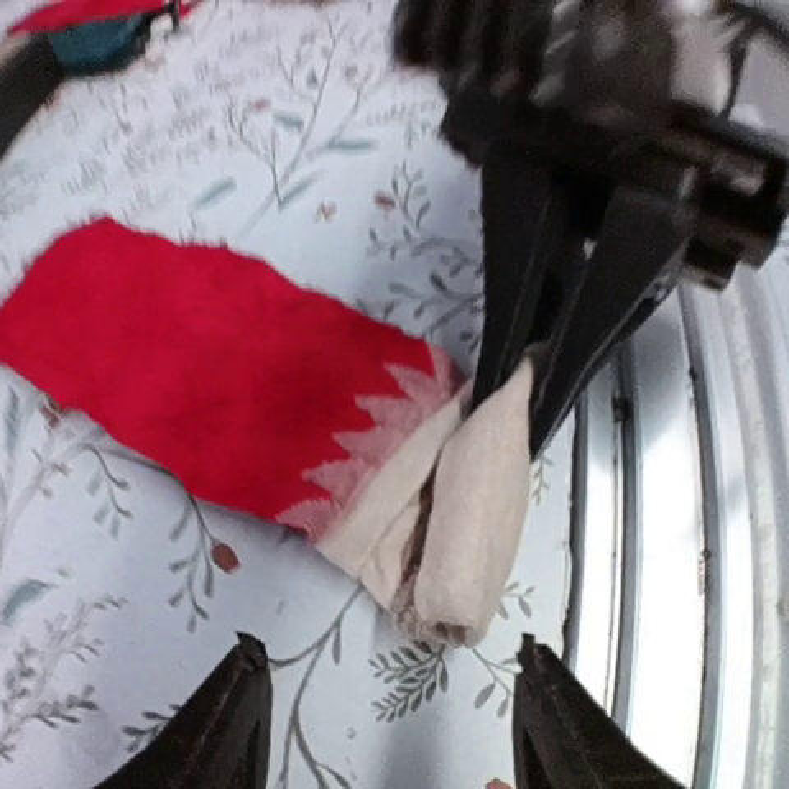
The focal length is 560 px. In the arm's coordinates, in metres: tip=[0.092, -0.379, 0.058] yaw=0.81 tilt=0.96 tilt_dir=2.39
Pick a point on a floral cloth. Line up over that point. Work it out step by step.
Floral cloth: pixel (56, 595)
Going straight down, the gripper lands at: (396, 672)
Error right in the image ≈ -0.109 m
Error up in the image ≈ 0.015 m
Image right, in the arm's axes = (cos(yaw), sin(yaw)) = (cos(0.81), sin(0.81)) = (0.689, 0.724)
Image up, in the arm's axes = (-sin(yaw), cos(yaw)) = (-0.724, 0.689)
Move = error right × image right + error up × image up = -0.109 × (0.689, 0.724) + 0.015 × (-0.724, 0.689) = (-0.086, -0.069) m
Target = tip + move = (0.092, -0.379) + (-0.086, -0.069) = (0.006, -0.448) m
Distance to move = √((-0.086)² + (-0.069)²) = 0.110 m
Already lined up (within 0.02 m)? 0.110 ≥ 0.02, so no
